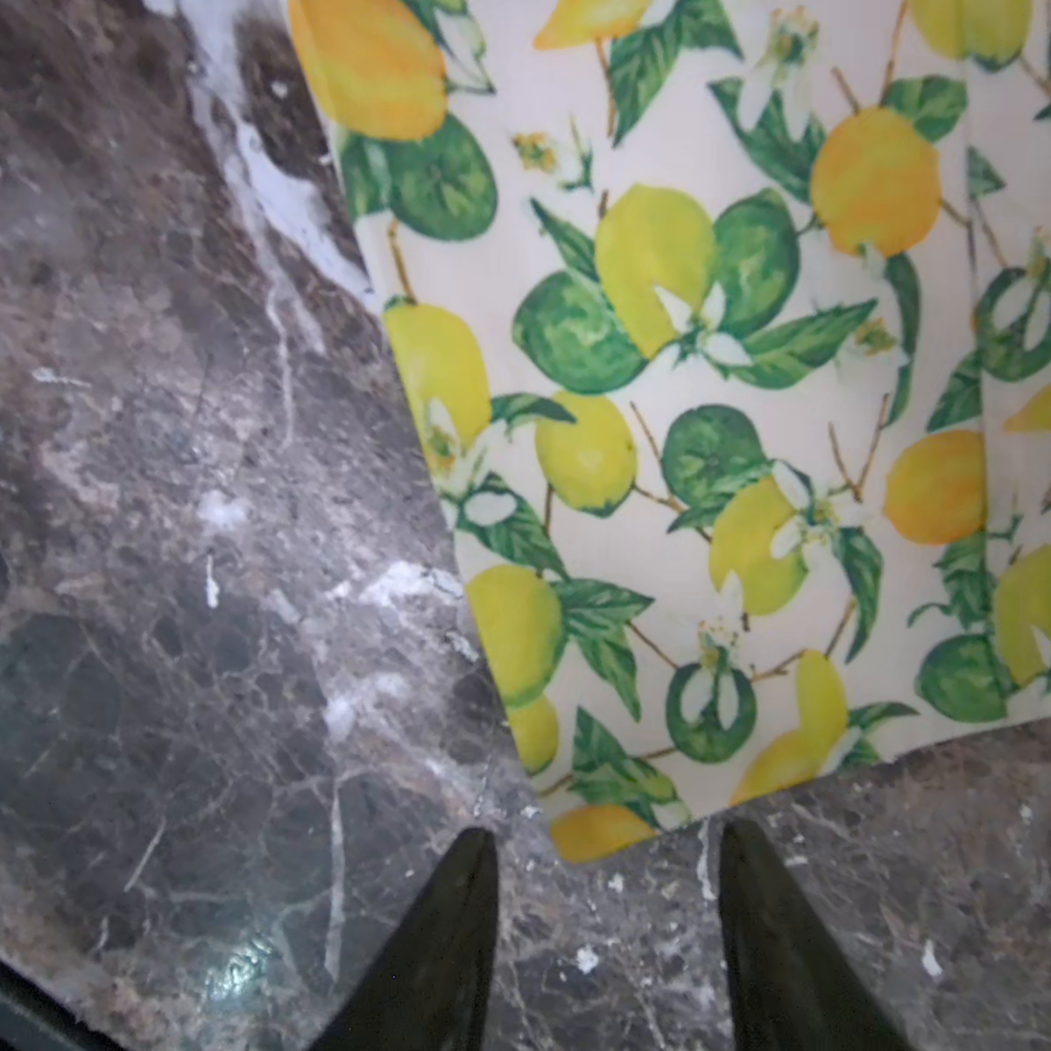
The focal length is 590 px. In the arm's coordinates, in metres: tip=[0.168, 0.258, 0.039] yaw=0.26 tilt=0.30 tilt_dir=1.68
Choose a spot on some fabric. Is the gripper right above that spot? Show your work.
Fabric: pixel (916, 330)
Spot straight below the gripper: (597, 753)
Offset right in the picture ≈ 0.061 m
Offset up in the picture ≈ 0.081 m
Picture right, in the arm's axes = (cos(yaw), sin(yaw)) = (cos(0.26), sin(0.26)) = (0.966, 0.257)
Picture up, in the arm's axes = (-sin(yaw), cos(yaw)) = (-0.257, 0.966)
Move = offset right × picture right + offset up × picture up = 0.061 × (0.966, 0.257) + 0.081 × (-0.257, 0.966) = (0.038, 0.094) m
New position = tip + move = (0.168, 0.258) + (0.038, 0.094) = (0.206, 0.352) m
Length of the move = √(0.038² + 0.094²) = 0.101 m
Lined up (within 0.02 m)? 0.101 ≥ 0.02, so no
